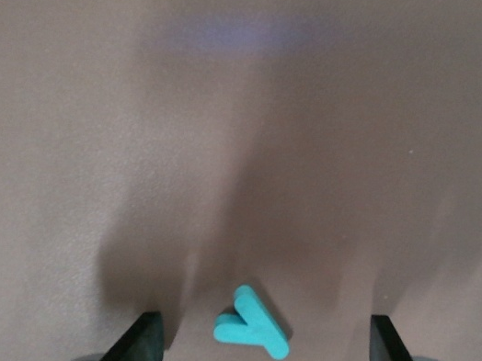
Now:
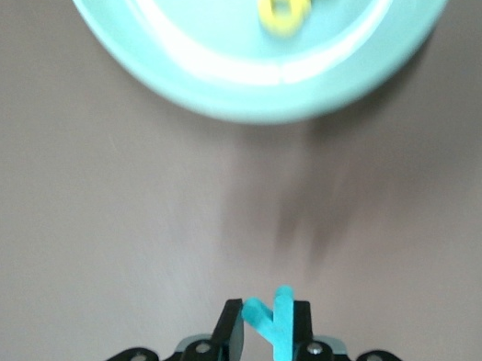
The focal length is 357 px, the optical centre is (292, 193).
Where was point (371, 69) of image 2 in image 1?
out of view
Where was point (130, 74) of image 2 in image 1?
out of view
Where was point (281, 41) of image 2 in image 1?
out of view
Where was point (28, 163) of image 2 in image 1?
out of view
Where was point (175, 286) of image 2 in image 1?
out of view
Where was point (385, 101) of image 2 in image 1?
out of view
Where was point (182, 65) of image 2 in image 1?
out of view
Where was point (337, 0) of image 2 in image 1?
out of view
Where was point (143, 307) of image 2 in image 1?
out of view
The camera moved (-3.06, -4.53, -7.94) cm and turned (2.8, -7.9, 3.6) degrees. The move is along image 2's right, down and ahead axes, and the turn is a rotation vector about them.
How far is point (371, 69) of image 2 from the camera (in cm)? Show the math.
Same point in image 1: out of view, so can't triangulate
Depth ≈ 18.2 cm
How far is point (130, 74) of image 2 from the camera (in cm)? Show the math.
Same point in image 1: out of view, so can't triangulate
Depth ≈ 19.8 cm
